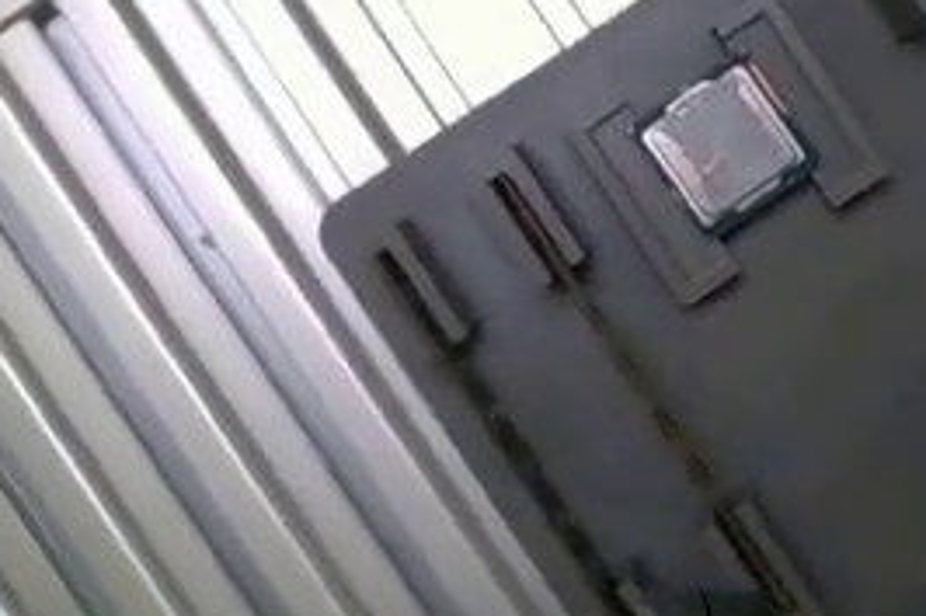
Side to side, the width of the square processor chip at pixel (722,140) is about 3.4 centimetres.
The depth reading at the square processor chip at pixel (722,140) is 35.6 centimetres.
